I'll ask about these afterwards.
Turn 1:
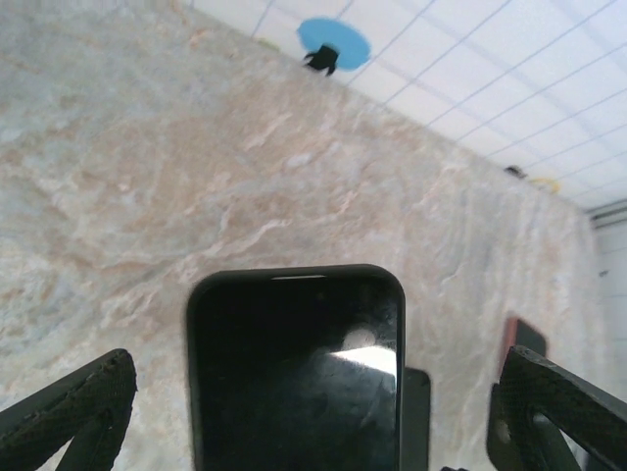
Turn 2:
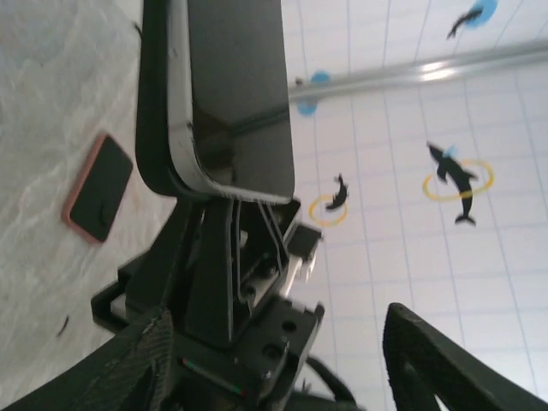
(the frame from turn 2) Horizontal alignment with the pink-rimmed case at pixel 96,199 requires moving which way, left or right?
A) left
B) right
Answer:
A)
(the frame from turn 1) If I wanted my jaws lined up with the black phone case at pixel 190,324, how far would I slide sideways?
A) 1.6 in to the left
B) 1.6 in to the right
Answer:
A)
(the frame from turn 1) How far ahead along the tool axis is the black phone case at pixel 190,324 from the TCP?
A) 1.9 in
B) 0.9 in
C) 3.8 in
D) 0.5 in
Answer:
B)
